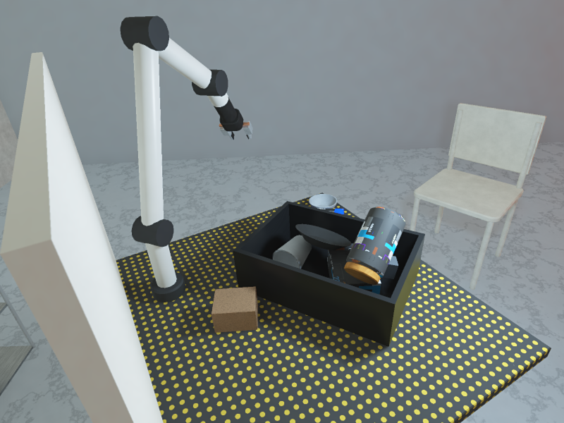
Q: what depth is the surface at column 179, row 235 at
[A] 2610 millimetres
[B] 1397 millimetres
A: [A] 2610 millimetres
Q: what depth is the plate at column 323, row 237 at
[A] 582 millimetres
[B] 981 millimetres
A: [B] 981 millimetres
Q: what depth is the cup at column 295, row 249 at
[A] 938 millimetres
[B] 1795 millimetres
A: [A] 938 millimetres
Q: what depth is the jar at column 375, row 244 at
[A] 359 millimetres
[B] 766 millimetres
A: [B] 766 millimetres
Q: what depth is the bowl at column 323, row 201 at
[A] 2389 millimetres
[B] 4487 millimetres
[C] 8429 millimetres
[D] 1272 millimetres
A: [D] 1272 millimetres
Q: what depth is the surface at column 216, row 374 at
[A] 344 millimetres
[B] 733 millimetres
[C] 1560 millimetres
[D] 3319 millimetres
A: [B] 733 millimetres
